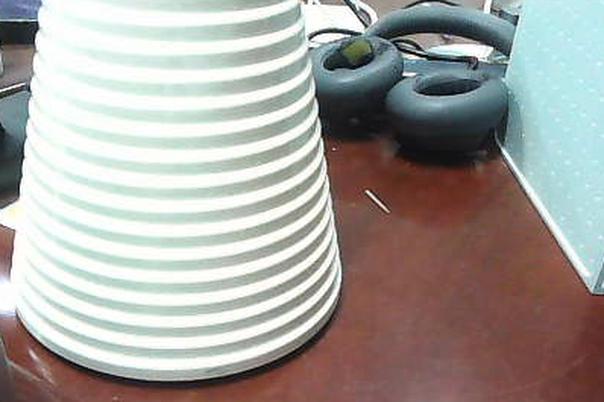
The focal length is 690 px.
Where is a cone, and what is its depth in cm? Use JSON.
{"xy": [181, 116], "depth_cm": 26.1}
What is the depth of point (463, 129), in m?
0.478
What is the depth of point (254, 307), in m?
0.296
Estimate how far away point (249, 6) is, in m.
0.259
